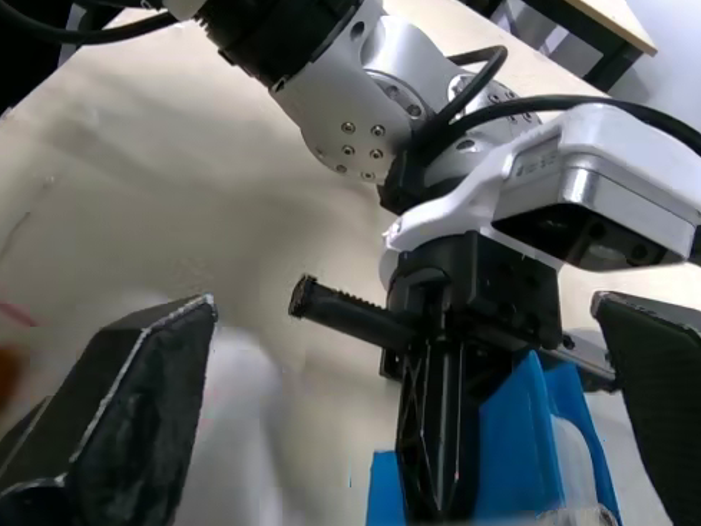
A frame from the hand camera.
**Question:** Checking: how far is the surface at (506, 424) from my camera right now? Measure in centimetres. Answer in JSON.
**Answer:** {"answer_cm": 14.1}

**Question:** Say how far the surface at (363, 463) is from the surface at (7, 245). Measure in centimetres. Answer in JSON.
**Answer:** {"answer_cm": 14.4}

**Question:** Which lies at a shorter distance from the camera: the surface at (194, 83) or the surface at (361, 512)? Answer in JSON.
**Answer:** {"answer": "surface at (361, 512)"}

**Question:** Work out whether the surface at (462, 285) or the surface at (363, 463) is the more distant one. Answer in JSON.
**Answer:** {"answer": "surface at (363, 463)"}

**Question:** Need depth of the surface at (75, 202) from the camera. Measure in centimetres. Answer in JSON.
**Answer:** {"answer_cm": 21.6}

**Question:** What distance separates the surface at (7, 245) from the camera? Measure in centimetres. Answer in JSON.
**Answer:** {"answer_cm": 19.3}

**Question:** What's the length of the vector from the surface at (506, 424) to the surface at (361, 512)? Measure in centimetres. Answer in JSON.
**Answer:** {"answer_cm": 7.4}

